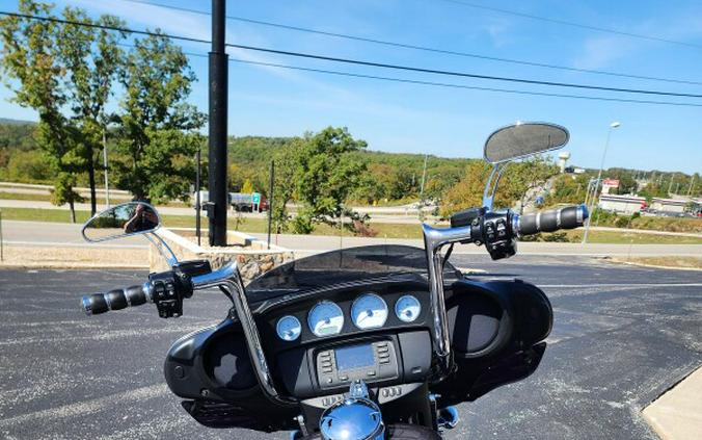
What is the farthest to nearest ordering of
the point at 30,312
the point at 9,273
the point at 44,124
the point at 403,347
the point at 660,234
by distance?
the point at 660,234 → the point at 44,124 → the point at 9,273 → the point at 30,312 → the point at 403,347

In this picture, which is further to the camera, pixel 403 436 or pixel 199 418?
pixel 199 418

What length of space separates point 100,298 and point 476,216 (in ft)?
4.39

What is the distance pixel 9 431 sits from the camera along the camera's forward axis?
128 inches

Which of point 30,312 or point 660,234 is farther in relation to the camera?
point 660,234

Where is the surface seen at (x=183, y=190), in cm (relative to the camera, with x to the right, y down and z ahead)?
(-939, -163, 2355)

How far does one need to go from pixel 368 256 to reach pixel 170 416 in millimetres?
2640

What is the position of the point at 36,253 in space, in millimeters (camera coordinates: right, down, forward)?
(-8318, 880, 11141)

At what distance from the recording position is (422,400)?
1726mm

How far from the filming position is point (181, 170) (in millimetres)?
23156

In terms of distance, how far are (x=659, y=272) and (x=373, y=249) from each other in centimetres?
1903

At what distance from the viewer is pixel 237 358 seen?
1.91m

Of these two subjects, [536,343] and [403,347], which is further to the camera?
[536,343]

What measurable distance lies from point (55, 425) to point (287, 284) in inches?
109

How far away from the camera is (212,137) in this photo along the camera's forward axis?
8.91 m

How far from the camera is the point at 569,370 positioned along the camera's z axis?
503 cm

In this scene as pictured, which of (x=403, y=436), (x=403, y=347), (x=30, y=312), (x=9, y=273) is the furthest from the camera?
(x=9, y=273)

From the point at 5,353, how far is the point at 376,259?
4896 millimetres

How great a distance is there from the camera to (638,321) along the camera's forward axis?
24.5ft

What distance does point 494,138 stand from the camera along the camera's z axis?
6.58 feet

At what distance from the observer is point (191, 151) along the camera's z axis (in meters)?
22.1

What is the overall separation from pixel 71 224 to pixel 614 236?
133 ft

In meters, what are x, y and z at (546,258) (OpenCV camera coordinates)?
(8.45, 1.66, 18.17)
